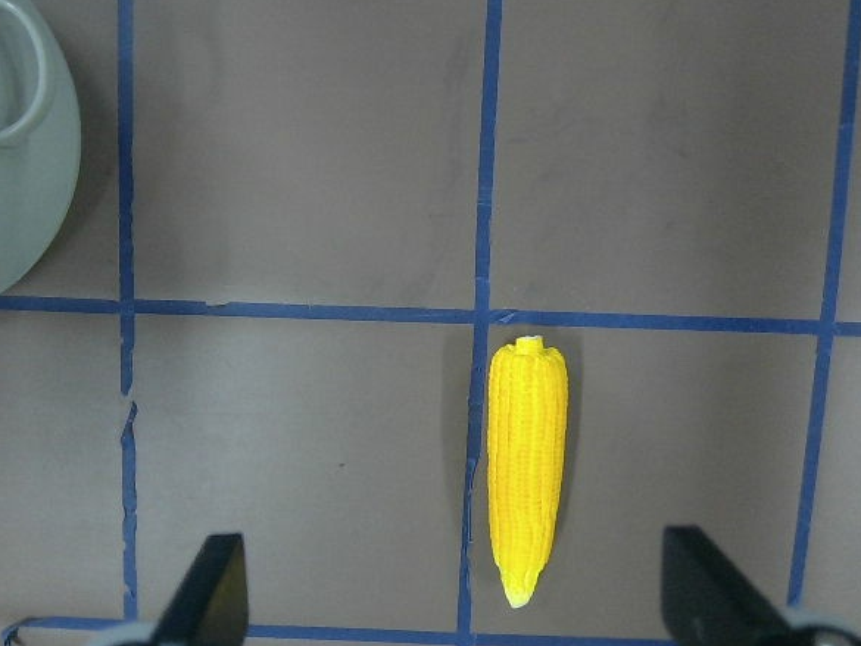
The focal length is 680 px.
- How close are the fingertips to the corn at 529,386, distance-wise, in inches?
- 10.8 in
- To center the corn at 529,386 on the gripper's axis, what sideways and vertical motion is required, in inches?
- right 2.6 in, then down 0.9 in
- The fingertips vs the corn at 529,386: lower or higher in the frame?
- lower
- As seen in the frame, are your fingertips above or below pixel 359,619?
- above
